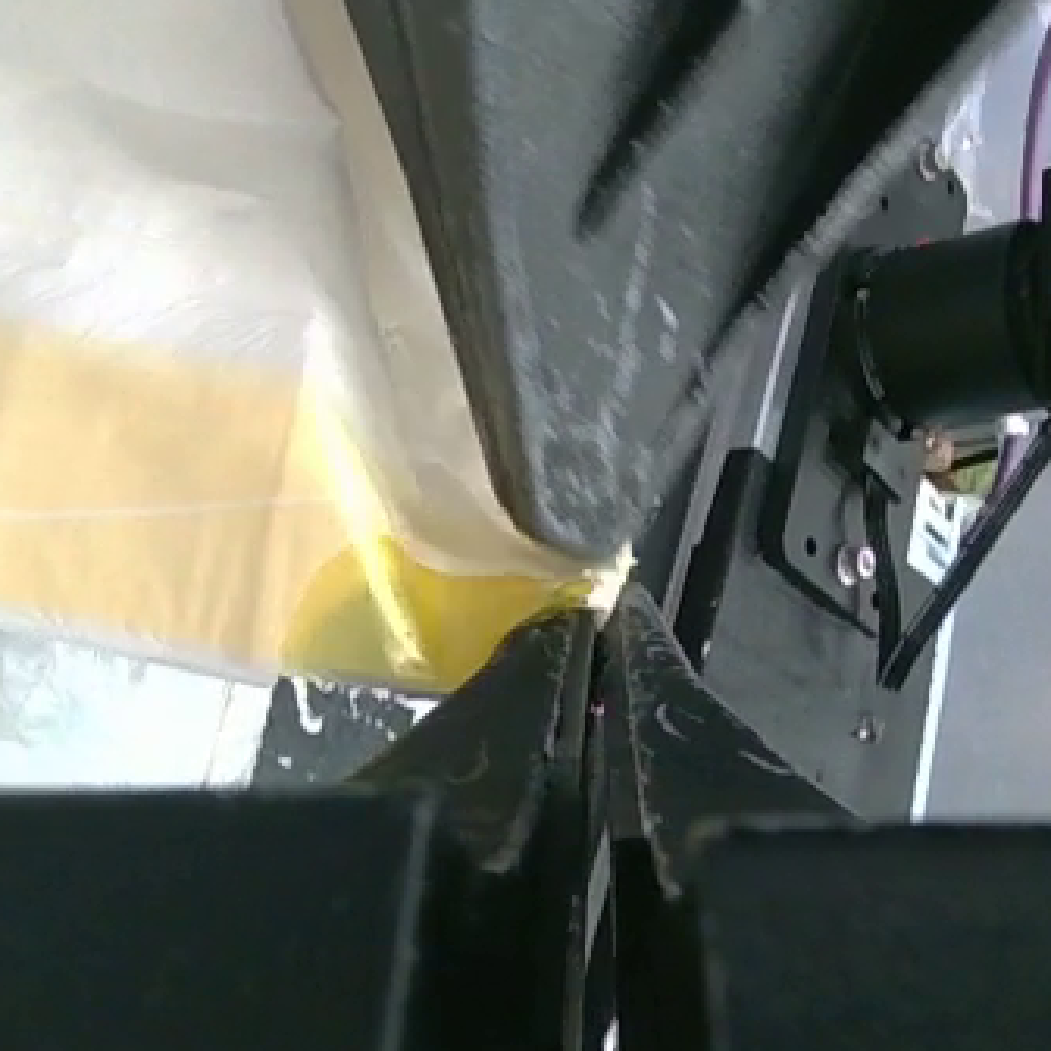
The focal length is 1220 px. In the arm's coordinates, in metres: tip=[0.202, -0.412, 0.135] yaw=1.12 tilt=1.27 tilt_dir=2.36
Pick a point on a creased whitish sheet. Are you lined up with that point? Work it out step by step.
Creased whitish sheet: at (29, 317)
Spot straight below the gripper: (135, 667)
Error right in the picture ≈ -0.064 m
Error up in the picture ≈ 0.026 m
Picture right, in the arm's axes = (cos(yaw), sin(yaw)) = (cos(1.12), sin(1.12)) = (0.436, 0.900)
Picture up, in the arm's axes = (-sin(yaw), cos(yaw)) = (-0.900, 0.436)
Move = error right · picture right + error up · picture up = -0.064 · (0.436, 0.900) + 0.026 · (-0.900, 0.436) = (-0.051, -0.046) m
New position = tip + move = (0.202, -0.412) + (-0.051, -0.046) = (0.151, -0.458) m
Distance to move = √((-0.051)² + (-0.046)²) = 0.069 m
Lined up (within 0.02 m)? 0.069 ≥ 0.02, so no
